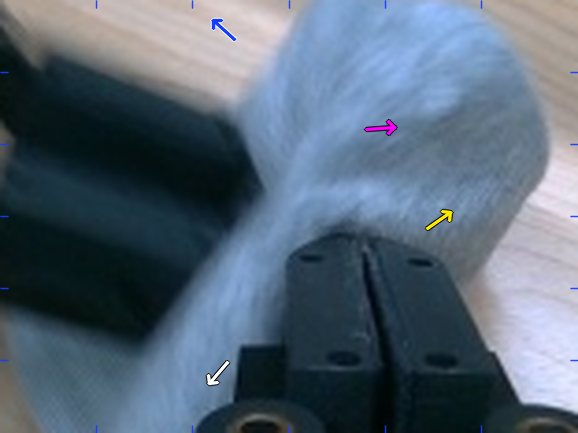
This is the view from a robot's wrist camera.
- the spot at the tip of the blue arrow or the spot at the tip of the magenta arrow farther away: The spot at the tip of the blue arrow
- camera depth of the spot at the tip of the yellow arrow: 4 inches
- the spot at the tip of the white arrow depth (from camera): 4 inches
